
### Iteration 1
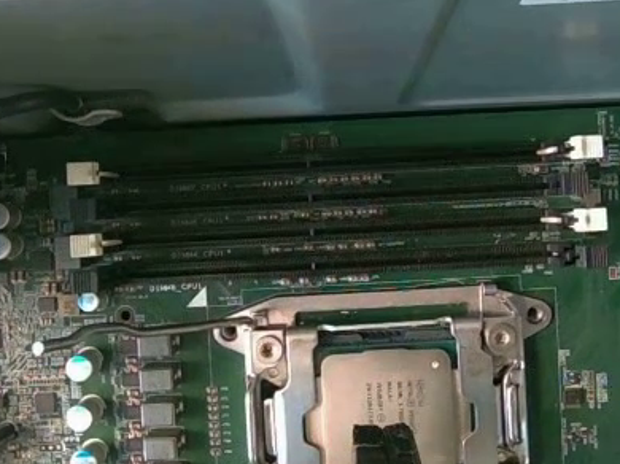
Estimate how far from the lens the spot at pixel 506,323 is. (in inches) 7 inches
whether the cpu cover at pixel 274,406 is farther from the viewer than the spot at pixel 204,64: yes

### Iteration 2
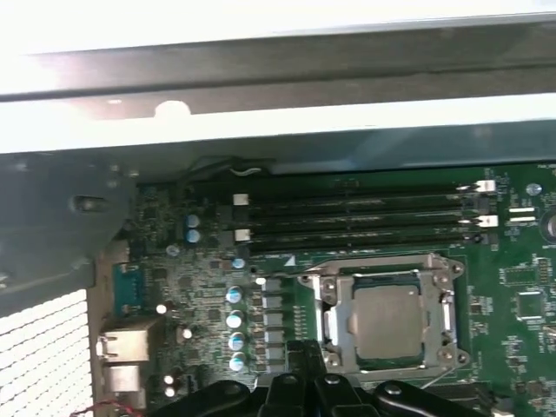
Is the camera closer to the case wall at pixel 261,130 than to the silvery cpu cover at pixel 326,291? yes
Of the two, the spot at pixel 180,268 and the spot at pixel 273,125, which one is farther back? the spot at pixel 180,268
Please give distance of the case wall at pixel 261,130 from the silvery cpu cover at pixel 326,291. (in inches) 6 inches

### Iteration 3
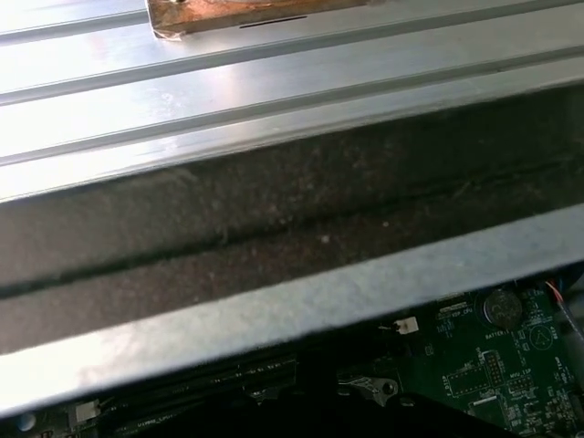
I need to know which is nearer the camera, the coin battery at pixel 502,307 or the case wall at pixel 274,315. the case wall
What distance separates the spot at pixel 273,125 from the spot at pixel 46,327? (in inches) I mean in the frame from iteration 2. 6 inches

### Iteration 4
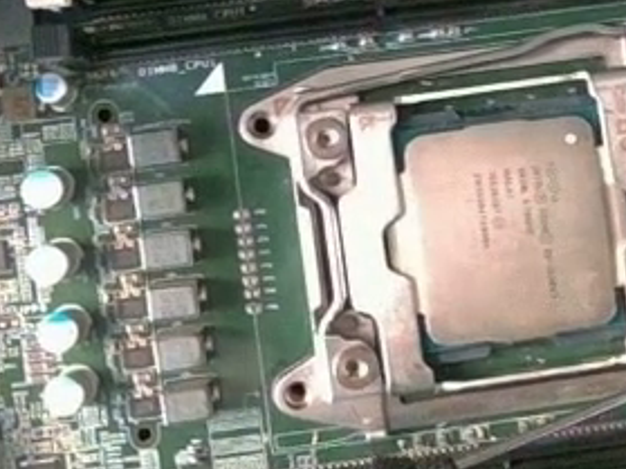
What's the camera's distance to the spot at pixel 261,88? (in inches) 7 inches
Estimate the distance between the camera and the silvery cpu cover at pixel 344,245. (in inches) 7 inches
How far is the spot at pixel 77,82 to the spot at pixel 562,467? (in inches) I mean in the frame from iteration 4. 5 inches

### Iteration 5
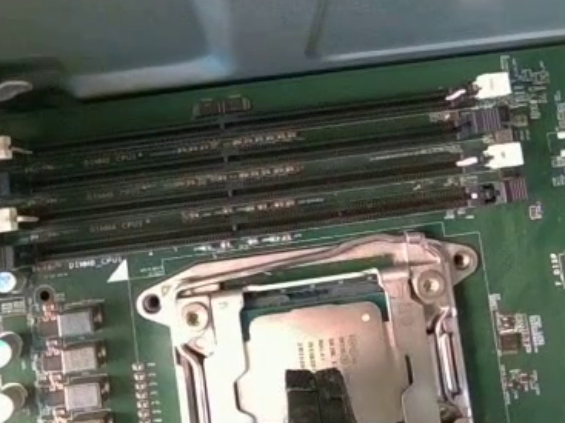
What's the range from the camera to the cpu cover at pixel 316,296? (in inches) 7 inches
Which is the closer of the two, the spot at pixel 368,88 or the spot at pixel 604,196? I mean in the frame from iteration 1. the spot at pixel 368,88
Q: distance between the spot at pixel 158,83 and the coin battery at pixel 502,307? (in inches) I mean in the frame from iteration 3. 9 inches
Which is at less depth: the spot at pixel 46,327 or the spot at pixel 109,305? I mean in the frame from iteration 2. the spot at pixel 46,327
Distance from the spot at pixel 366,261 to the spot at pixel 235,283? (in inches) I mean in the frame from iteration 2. 3 inches
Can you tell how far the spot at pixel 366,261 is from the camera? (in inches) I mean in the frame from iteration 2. 8 inches
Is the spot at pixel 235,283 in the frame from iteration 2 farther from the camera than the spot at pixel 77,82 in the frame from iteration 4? yes
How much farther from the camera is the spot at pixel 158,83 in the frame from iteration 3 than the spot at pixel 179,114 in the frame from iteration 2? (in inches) 6 inches
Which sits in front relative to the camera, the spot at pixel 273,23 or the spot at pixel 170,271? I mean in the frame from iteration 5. the spot at pixel 273,23
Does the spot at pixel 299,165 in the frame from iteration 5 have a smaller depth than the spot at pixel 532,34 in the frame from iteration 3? yes
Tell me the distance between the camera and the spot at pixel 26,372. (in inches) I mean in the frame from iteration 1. 8 inches
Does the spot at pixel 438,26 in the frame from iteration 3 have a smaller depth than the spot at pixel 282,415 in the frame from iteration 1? no
